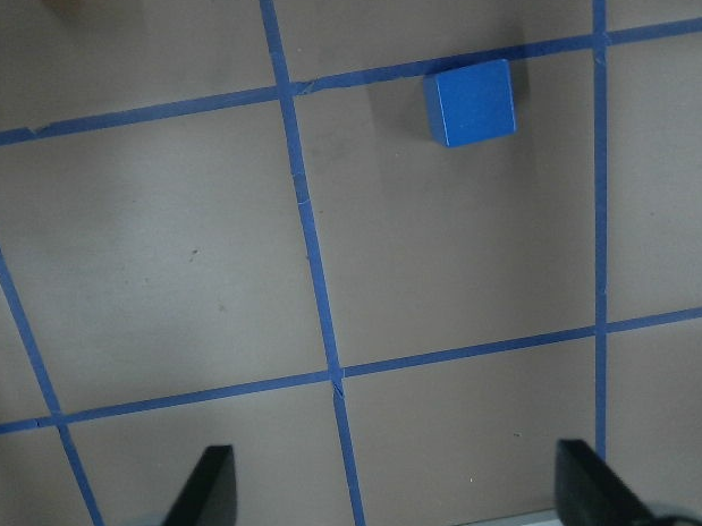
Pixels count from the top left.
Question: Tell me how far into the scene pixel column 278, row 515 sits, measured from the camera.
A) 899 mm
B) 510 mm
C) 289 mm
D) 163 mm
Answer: B

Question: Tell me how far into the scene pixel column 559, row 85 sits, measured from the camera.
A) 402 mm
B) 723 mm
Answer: A

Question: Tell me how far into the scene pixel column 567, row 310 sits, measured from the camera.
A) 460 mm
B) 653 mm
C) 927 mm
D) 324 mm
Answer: A

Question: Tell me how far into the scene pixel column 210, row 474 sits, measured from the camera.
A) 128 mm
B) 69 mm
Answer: A

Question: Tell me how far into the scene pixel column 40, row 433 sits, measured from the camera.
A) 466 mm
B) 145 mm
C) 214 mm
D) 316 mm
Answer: A

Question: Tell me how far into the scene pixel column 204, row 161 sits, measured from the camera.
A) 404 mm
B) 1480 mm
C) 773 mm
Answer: A

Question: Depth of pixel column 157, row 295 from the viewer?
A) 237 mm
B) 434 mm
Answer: B

